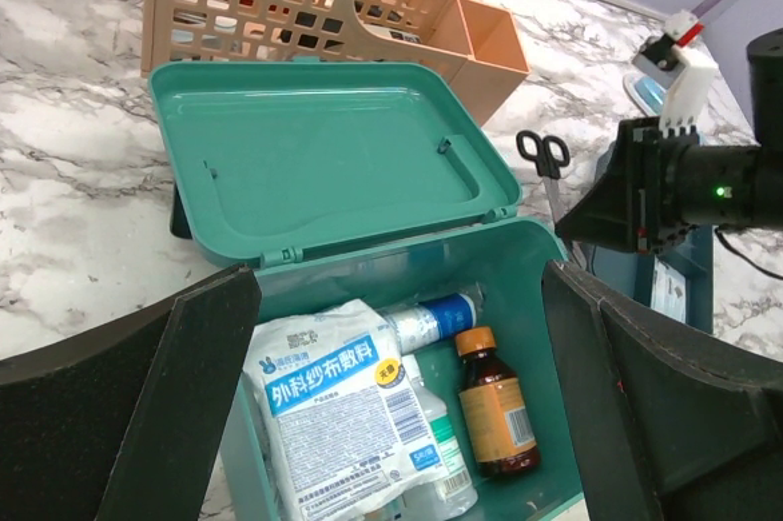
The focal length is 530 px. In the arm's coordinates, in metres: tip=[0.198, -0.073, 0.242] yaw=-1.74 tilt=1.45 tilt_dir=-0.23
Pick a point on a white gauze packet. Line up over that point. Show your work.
White gauze packet: pixel (353, 444)
Where the gripper would land: (280, 389)
Offset right in the image ≈ 0.042 m
Offset up in the image ≈ -0.023 m
Image right, in the arm's axes = (cos(yaw), sin(yaw)) = (cos(-1.74), sin(-1.74)) = (-0.168, -0.986)
Image up, in the arm's axes = (-sin(yaw), cos(yaw)) = (0.986, -0.168)
Move = offset right × image right + offset up × image up = 0.042 × (-0.168, -0.986) + (-0.023) × (0.986, -0.168) = (-0.030, -0.038) m
Target = tip + move = (0.198, -0.073) + (-0.030, -0.038) = (0.168, -0.111) m
Distance to move = √((-0.030)² + (-0.038)²) = 0.048 m
Lined up before the move (within 0.02 m)? 0.048 ≥ 0.02, so no
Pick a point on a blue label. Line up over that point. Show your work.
Blue label: pixel (317, 377)
Where the gripper would land: (280, 389)
Offset right in the image ≈ 0.020 m
Offset up in the image ≈ 0.009 m
Image right, in the arm's axes = (cos(yaw), sin(yaw)) = (cos(-1.74), sin(-1.74)) = (-0.168, -0.986)
Image up, in the arm's axes = (-sin(yaw), cos(yaw)) = (0.986, -0.168)
Move = offset right × image right + offset up × image up = 0.020 × (-0.168, -0.986) + 0.009 × (0.986, -0.168) = (0.006, -0.021) m
Target = tip + move = (0.198, -0.073) + (0.006, -0.021) = (0.204, -0.094) m
Distance to move = √(0.006² + (-0.021)²) = 0.022 m
Lined up before the move (within 0.02 m)? 0.022 ≥ 0.02, so no
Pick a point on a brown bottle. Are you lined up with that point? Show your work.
Brown bottle: pixel (492, 401)
Where the gripper would land: (280, 389)
Offset right in the image ≈ 0.151 m
Offset up in the image ≈ 0.014 m, ignoring height (the point only appears below the landing spot because of the viewpoint)
Image right, in the arm's axes = (cos(yaw), sin(yaw)) = (cos(-1.74), sin(-1.74)) = (-0.168, -0.986)
Image up, in the arm's axes = (-sin(yaw), cos(yaw)) = (0.986, -0.168)
Move = offset right × image right + offset up × image up = 0.151 × (-0.168, -0.986) + 0.014 × (0.986, -0.168) = (-0.012, -0.151) m
Target = tip + move = (0.198, -0.073) + (-0.012, -0.151) = (0.186, -0.224) m
Distance to move = √((-0.012)² + (-0.151)²) = 0.151 m
Lined up (within 0.02 m)? 0.151 ≥ 0.02, so no
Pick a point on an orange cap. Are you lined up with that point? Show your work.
Orange cap: pixel (475, 339)
Where the gripper would land: (280, 389)
Offset right in the image ≈ 0.143 m
Offset up in the image ≈ 0.058 m
Image right, in the arm's axes = (cos(yaw), sin(yaw)) = (cos(-1.74), sin(-1.74)) = (-0.168, -0.986)
Image up, in the arm's axes = (-sin(yaw), cos(yaw)) = (0.986, -0.168)
Move = offset right × image right + offset up × image up = 0.143 × (-0.168, -0.986) + 0.058 × (0.986, -0.168) = (0.033, -0.151) m
Target = tip + move = (0.198, -0.073) + (0.033, -0.151) = (0.231, -0.224) m
Distance to move = √(0.033² + (-0.151)²) = 0.155 m
Lined up (within 0.02 m)? 0.155 ≥ 0.02, so no
